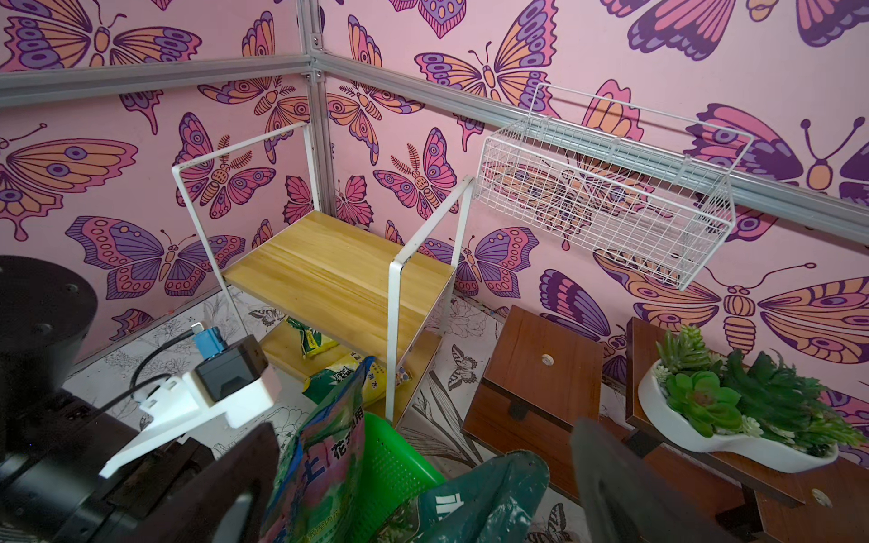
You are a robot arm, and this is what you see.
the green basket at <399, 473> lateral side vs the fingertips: Left
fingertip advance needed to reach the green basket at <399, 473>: 19cm
